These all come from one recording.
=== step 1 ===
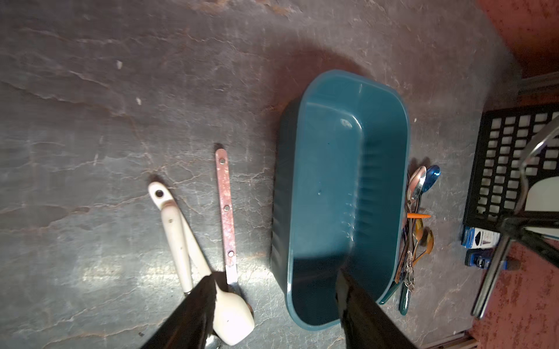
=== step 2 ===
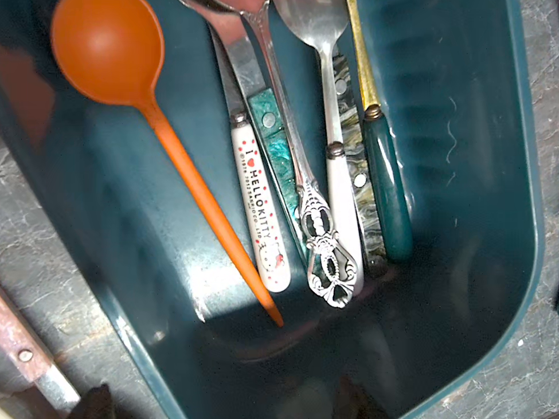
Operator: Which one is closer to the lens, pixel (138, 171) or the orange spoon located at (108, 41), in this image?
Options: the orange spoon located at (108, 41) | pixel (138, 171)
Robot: the orange spoon located at (108, 41)
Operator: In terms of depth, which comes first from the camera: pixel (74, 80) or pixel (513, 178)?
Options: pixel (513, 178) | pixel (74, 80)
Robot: pixel (74, 80)
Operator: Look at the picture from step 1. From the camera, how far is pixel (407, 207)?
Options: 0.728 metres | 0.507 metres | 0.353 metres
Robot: 0.353 metres
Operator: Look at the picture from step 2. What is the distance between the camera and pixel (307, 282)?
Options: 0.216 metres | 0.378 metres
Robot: 0.216 metres
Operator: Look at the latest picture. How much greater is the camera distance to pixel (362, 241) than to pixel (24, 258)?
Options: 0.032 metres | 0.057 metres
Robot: 0.057 metres
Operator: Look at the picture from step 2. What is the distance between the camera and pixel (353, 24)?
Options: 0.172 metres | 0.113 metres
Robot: 0.172 metres
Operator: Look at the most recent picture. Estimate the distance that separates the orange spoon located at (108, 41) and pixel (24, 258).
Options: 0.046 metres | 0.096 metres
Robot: 0.096 metres
